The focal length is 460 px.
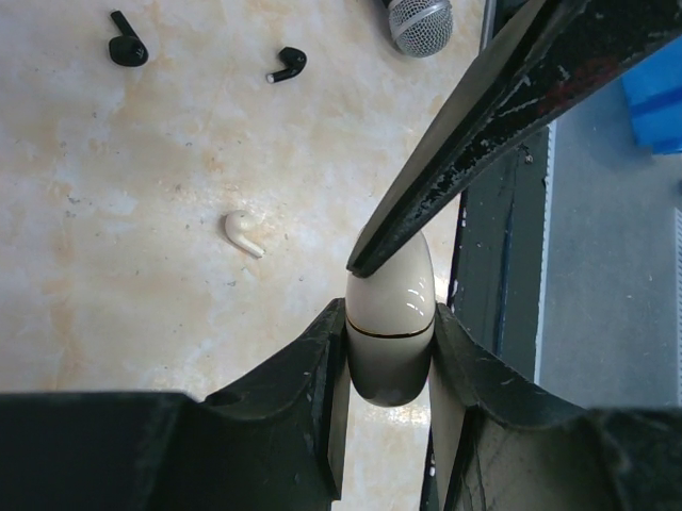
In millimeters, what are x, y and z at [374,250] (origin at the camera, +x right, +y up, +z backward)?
(7, 1, -96)

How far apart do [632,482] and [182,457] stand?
34 mm

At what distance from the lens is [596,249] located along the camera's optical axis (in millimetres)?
516

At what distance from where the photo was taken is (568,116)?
51.8 centimetres

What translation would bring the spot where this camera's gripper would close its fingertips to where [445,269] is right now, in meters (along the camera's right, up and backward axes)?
(0.072, 0.007, -0.229)

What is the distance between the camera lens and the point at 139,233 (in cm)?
25.3

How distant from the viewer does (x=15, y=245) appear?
0.734 ft

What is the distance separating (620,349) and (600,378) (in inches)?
2.51

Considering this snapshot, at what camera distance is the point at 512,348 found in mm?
403

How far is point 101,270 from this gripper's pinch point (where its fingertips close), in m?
0.163

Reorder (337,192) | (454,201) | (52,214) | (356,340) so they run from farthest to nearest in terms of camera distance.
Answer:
(454,201), (337,192), (52,214), (356,340)

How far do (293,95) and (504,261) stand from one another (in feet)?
0.790

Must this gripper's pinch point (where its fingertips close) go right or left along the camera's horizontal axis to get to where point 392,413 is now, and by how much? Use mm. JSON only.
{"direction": "right", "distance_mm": 22}

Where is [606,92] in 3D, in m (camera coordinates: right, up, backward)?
(0.359, 0.222, -0.586)

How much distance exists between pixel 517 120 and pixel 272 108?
0.839ft

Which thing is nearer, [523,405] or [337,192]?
[523,405]

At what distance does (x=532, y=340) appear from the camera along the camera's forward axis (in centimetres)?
42.3

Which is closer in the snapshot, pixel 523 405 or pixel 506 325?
pixel 523 405

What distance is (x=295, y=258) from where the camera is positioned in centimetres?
30.2

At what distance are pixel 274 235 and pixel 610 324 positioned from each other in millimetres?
428

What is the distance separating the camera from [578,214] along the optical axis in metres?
0.503

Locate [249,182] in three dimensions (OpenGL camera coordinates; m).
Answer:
(-0.055, 0.045, -0.291)

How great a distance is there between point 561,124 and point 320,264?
1.197ft

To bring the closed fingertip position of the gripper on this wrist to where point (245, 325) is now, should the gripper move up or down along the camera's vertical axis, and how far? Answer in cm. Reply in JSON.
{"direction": "down", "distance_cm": 2.2}

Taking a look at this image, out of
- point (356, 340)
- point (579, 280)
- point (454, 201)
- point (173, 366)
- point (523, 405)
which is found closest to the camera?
point (523, 405)

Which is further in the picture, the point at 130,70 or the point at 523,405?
the point at 130,70

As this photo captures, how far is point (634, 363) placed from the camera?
533mm
